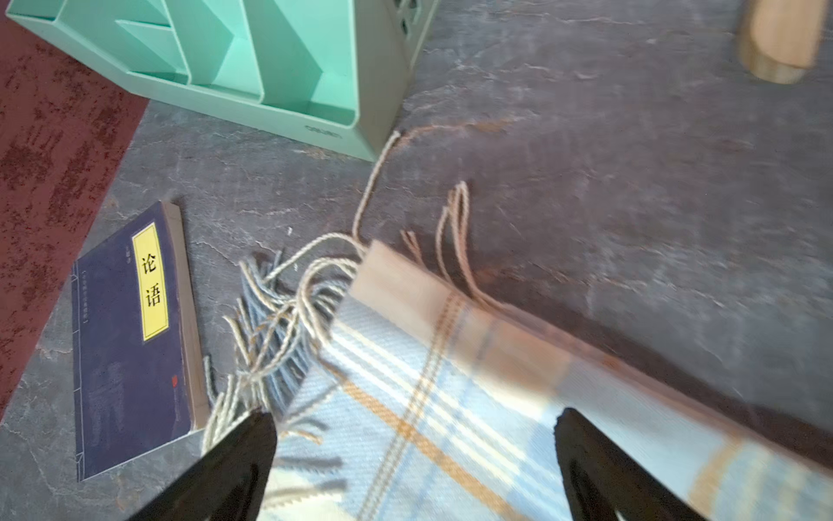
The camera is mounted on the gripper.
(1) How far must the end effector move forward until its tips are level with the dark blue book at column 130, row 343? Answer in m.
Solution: 0.127 metres
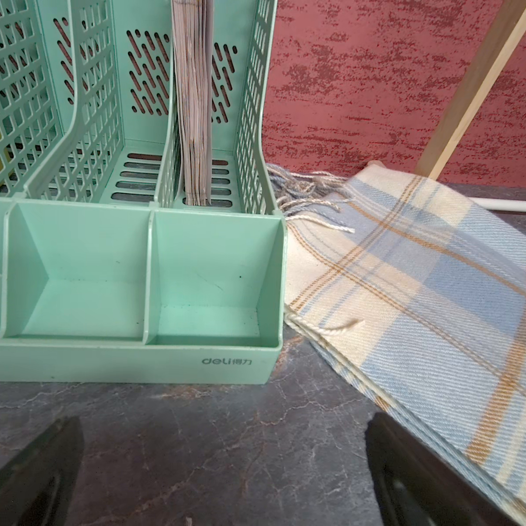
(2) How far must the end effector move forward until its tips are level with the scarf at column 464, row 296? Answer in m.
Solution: 0.163 metres
